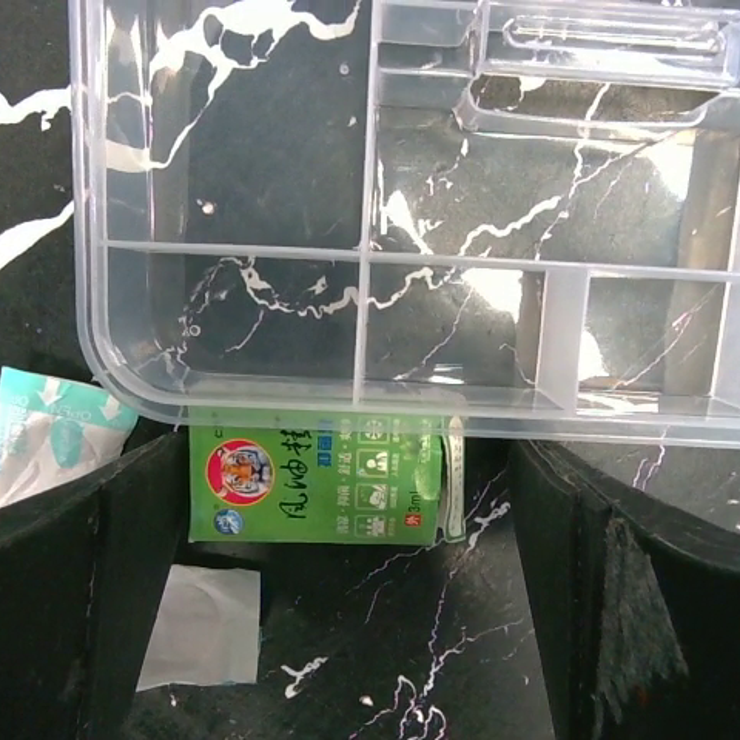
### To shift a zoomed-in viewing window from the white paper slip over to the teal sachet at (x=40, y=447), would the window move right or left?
left

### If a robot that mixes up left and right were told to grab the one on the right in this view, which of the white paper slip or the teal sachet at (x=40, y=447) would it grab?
the teal sachet

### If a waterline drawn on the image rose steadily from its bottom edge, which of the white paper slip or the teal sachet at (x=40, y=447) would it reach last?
the teal sachet

